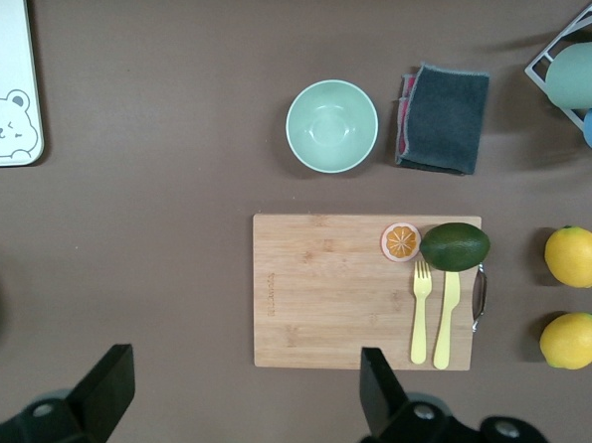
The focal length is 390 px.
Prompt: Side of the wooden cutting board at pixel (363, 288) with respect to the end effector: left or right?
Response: I'd say right.

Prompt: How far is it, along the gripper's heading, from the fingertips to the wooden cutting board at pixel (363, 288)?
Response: Looks like 39.6 centimeters.

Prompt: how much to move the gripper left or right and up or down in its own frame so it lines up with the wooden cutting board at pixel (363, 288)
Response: Move the gripper 14.4 centimeters to the right and 9.4 centimeters down.

